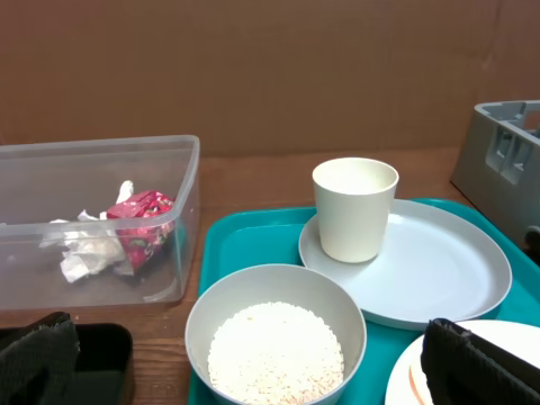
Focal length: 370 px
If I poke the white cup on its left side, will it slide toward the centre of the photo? No.
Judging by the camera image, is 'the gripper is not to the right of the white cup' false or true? True.
